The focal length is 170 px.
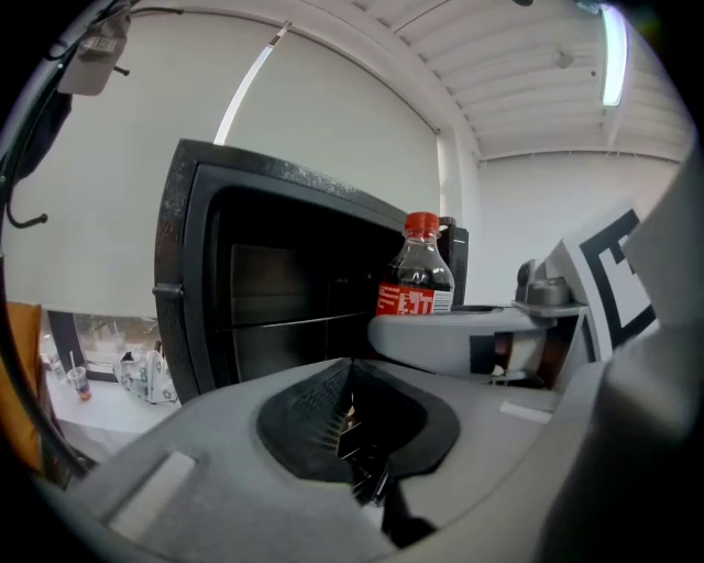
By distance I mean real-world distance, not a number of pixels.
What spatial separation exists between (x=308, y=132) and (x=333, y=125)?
0.180 m

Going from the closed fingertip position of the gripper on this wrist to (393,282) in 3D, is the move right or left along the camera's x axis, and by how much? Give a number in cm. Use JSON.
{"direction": "right", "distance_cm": 2.4}

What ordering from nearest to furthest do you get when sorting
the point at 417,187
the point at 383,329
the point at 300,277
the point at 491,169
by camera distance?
the point at 383,329, the point at 300,277, the point at 417,187, the point at 491,169

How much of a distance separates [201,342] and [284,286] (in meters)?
0.354

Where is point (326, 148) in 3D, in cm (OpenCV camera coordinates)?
(-13.2, -66.5, 71.8)

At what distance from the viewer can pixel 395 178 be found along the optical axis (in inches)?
41.38

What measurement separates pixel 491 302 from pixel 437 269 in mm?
2689

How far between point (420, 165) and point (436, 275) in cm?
161.0

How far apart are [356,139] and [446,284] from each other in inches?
43.12

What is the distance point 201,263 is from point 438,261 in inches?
7.10

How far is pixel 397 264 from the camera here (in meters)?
0.132

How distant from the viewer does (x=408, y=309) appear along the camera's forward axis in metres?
0.114

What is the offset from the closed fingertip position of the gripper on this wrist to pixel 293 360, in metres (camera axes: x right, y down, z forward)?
(-0.192, 0.201, 0.364)

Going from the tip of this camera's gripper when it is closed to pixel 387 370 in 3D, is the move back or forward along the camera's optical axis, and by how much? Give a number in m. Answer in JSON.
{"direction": "back", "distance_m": 0.020}

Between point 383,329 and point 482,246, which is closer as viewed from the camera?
point 383,329

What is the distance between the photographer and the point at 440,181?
1.509 meters

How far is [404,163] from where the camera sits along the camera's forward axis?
110.0 cm

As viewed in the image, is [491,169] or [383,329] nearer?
[383,329]

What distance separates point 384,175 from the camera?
981 mm

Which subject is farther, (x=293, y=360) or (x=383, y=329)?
(x=293, y=360)

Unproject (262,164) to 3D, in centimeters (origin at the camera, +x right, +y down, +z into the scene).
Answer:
(-7.4, -9.4, 11.1)

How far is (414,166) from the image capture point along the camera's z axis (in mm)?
1185

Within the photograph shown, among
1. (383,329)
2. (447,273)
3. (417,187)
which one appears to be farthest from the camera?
(417,187)

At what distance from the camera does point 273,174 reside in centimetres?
11.8

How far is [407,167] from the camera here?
44.42 inches

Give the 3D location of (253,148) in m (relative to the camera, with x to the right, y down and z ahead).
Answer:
(-0.410, -0.543, 0.527)

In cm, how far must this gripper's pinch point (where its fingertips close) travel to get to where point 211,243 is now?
15.5
